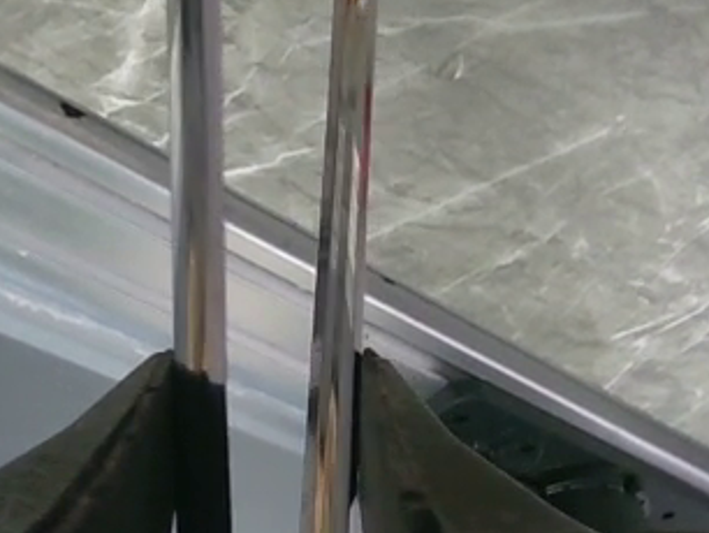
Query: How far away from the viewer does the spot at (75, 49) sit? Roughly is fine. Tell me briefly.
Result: The distance between the lens and the spot at (75, 49) is 25 cm.
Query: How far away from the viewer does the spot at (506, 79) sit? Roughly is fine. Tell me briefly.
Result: The distance between the lens and the spot at (506, 79) is 27 cm.
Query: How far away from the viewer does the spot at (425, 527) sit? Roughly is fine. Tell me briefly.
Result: The distance between the lens and the spot at (425, 527) is 8 cm.
